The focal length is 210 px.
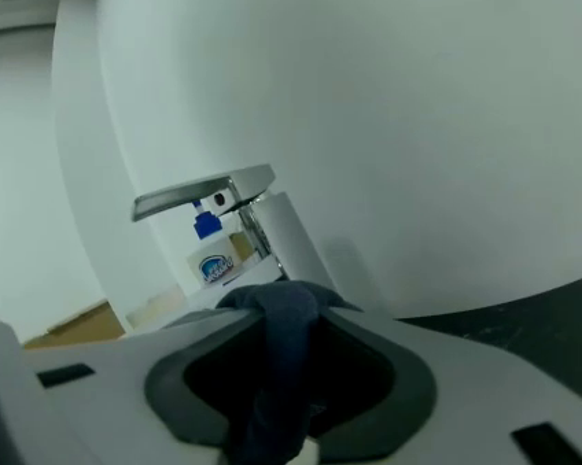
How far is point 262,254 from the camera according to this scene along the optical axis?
0.14m

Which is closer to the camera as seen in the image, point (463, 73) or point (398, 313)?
point (463, 73)

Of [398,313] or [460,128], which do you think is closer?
[460,128]

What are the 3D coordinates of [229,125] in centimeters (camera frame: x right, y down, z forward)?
(-7.5, -12.9, 22.6)

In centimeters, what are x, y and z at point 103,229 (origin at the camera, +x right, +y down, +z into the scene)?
(-53.7, 0.7, 47.6)

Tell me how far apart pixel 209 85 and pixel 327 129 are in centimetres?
18.0

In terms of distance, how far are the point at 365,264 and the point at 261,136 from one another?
172 mm

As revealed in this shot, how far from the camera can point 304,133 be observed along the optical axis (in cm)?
17.8

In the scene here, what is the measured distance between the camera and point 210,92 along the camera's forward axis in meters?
0.22

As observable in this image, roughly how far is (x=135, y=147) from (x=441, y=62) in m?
0.64

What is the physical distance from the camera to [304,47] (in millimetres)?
140

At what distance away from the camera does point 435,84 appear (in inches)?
4.09

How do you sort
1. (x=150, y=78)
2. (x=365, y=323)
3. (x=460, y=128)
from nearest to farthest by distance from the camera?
(x=365, y=323) → (x=460, y=128) → (x=150, y=78)

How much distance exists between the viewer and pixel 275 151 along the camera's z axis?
0.20 m

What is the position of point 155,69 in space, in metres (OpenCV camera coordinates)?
(-0.259, -0.302, 0.277)

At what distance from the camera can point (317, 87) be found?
5.96 inches

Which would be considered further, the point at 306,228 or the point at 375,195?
the point at 306,228

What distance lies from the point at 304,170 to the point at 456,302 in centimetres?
18.9

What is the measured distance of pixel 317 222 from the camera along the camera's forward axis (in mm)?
212

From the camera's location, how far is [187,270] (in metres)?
0.50

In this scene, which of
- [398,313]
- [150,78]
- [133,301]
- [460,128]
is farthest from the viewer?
[133,301]

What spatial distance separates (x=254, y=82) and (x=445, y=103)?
7.06 inches

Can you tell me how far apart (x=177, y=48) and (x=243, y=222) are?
327 millimetres
